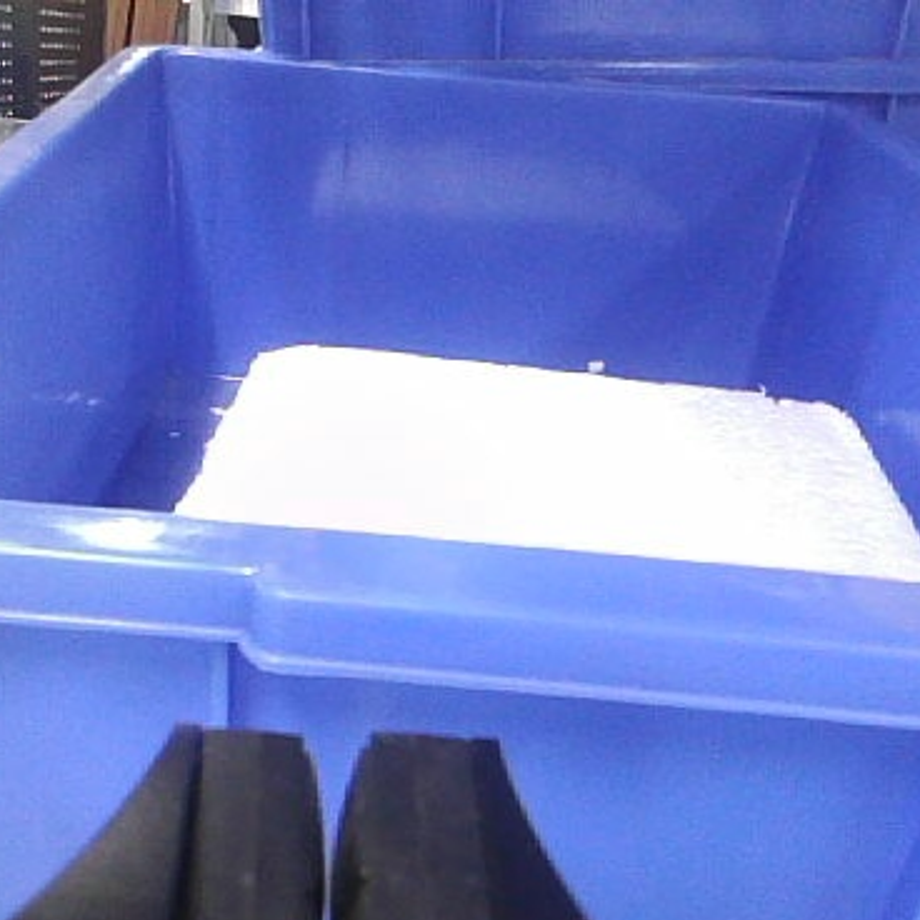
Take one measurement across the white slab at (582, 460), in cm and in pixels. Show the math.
Physical span ≈ 24.0 cm
Endpoints: (218, 429), (893, 488)
Apparent span = sqrt((893 - 218)^2 + (488 - 429)^2) = 678 px
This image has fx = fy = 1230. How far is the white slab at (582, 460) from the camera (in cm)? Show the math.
Depth = focal length * physical span / apparent span = 1230 * 24.0 / 678 = 43.5 cm
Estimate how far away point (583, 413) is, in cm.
47.5
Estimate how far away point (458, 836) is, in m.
0.10
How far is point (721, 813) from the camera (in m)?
0.22
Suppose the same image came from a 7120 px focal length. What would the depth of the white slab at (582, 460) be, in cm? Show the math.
Depth = focal length * physical span / apparent span = 7120 * 24.0 / 678 = 252.0 cm
